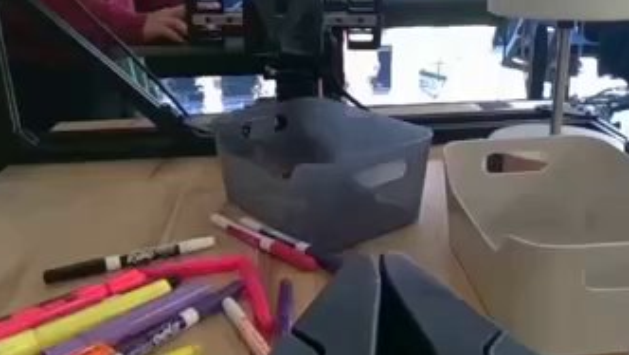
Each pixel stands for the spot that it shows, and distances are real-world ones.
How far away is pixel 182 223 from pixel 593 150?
0.365m

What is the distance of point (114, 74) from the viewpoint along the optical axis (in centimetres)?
71.4

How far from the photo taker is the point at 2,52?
70.0 cm

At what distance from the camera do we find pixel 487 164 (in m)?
0.522

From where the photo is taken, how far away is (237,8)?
1.860 feet

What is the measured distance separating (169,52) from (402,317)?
1075 millimetres

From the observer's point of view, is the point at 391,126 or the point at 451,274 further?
the point at 391,126

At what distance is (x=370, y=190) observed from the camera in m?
0.506

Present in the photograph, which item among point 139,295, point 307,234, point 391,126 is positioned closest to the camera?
point 139,295

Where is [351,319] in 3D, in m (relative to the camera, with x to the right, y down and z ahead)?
(0.005, 0.018, 0.078)

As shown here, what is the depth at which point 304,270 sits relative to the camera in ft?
1.586

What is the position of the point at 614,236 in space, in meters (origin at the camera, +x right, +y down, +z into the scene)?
(0.236, 0.046, 0.479)

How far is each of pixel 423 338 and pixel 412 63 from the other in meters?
2.892

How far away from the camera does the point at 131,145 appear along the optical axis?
0.748 m

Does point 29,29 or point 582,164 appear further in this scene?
point 29,29

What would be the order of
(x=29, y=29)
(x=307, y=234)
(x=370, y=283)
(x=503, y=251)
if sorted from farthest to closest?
(x=29, y=29) → (x=307, y=234) → (x=503, y=251) → (x=370, y=283)

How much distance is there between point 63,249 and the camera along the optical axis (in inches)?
21.02

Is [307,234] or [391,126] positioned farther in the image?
[391,126]

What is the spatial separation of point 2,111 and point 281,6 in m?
0.391

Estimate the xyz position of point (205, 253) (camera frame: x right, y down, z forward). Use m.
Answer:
(-0.091, 0.063, 0.518)

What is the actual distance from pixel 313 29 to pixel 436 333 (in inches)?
19.38

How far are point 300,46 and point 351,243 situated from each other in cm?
17.6

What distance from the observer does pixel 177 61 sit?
1.099 meters
